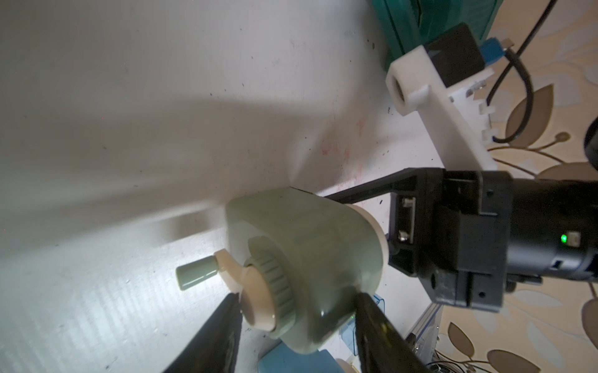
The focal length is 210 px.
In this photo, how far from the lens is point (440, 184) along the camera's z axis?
5.72 inches

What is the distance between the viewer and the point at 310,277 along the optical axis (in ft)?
0.271

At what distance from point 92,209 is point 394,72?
8.05 inches

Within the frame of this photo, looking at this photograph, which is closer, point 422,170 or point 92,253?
point 92,253

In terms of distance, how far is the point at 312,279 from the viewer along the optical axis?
0.270ft

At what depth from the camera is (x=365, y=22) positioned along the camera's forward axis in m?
0.178

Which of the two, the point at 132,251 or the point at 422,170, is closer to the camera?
the point at 132,251

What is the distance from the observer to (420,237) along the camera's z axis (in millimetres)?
151

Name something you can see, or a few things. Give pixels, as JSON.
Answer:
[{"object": "green sharpener", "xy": [307, 232]}]

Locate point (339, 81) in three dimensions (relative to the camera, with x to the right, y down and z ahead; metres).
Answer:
(0.035, -0.081, 0.173)

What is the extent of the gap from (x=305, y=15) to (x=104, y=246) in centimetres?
17.2

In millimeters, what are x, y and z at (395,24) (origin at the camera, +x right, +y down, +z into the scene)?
(74, -116, 159)

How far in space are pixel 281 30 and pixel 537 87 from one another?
0.536m

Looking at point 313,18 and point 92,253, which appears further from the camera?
point 313,18

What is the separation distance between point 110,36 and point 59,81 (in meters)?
0.026

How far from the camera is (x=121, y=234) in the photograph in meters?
0.105

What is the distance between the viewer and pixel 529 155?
0.419m

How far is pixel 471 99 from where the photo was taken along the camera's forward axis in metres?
0.153
